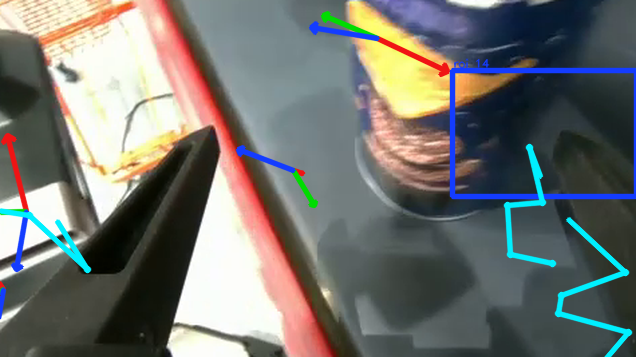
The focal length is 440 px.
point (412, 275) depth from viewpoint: 18cm
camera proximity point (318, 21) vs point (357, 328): Point (357, 328)
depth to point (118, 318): 7cm
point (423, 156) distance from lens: 13cm
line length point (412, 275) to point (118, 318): 13cm
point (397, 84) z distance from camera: 11cm
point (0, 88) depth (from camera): 43cm
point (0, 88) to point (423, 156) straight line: 45cm
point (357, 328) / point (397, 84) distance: 11cm
